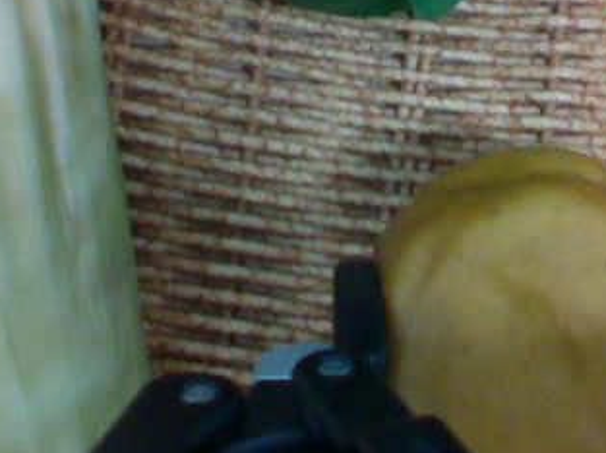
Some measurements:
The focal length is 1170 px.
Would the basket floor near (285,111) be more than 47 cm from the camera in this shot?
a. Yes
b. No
b
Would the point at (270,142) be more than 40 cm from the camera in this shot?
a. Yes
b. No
b
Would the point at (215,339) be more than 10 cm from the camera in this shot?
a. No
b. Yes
b
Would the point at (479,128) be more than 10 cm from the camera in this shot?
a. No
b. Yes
b
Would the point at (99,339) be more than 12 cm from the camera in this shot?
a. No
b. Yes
b
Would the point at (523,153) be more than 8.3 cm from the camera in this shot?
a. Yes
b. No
a
